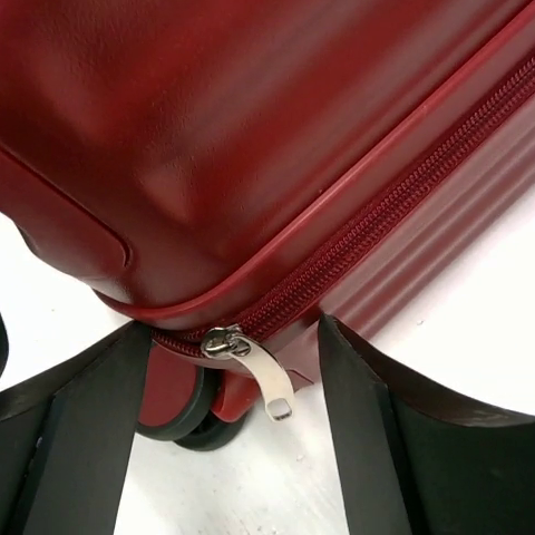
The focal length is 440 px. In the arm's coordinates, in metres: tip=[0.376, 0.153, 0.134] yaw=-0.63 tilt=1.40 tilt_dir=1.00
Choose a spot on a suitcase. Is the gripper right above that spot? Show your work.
Suitcase: at (249, 169)
Going straight down, the gripper lands at: (234, 327)
Offset right in the picture: about 0.026 m
Offset up in the picture: about 0.015 m
Picture right, in the arm's axes = (cos(yaw), sin(yaw)) = (cos(-0.63), sin(-0.63)) = (0.808, -0.589)
Picture up, in the arm's axes = (-sin(yaw), cos(yaw)) = (0.589, 0.808)
Move = offset right * picture right + offset up * picture up = 0.026 * (0.808, -0.589) + 0.015 * (0.589, 0.808) = (0.030, -0.003) m
Target = tip + move = (0.376, 0.153) + (0.030, -0.003) = (0.406, 0.150) m
Distance to move = sqrt(0.030^2 + (-0.003)^2) = 0.030 m
Lined up (within 0.02 m)? 0.030 >= 0.02, so no
